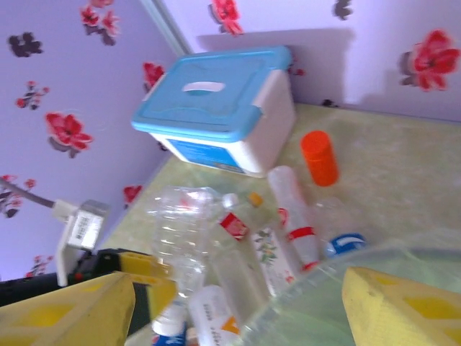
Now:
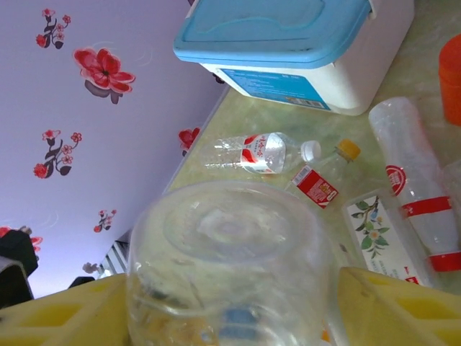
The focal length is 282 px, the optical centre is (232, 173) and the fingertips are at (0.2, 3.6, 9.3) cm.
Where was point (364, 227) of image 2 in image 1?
[262, 248]
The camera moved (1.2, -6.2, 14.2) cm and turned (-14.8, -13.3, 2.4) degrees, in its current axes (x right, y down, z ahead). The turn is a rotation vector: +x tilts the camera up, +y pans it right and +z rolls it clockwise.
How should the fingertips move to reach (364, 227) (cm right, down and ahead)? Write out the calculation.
In image 1: (262, 248)
Lens distortion: small
Corrected for the turn = (262, 248) rotated by (14.8, 13.3, -2.4) degrees = (331, 172)
Disparity in y = 172 - 227 = -55 px
Pixels from centre = 172 - 173 = -1 px
Depth = (focal length × move down - pixels from centre × move ahead) / disparity = (282 × (-6.2) - (-1) × 14.2) / (-55) = (-1748.4 - (-14.2)) / (-55) = -1734.2 / (-55) = 31.5 cm
Right of the camera ≈ 15.0 cm
Down from the camera ≈ 6.1 cm
Offset = (right, down, depth) - fingertips = (15.0, 6.1, 31.5) - (0.2, 3.6, 9.3) = (14.8, 2.5, 22.2) cm
Between the fingers? no
